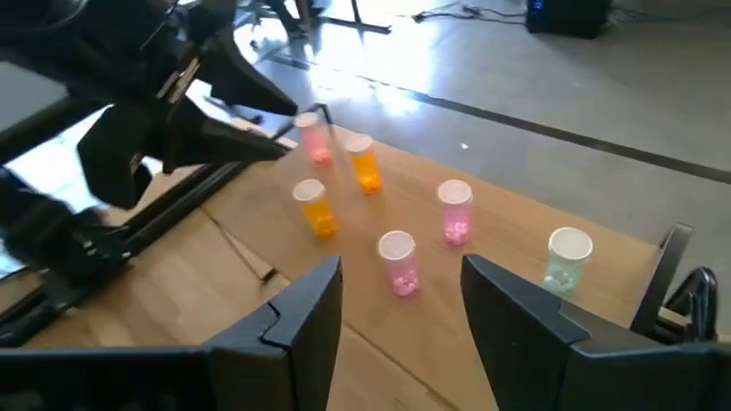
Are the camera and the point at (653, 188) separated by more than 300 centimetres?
no
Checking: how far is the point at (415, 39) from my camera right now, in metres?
around 2.768 metres
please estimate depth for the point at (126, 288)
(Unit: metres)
around 0.577 metres
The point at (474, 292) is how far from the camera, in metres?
around 0.096 metres
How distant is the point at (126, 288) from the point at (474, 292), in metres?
around 0.645 metres
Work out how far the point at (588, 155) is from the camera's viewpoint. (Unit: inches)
around 66.9 inches
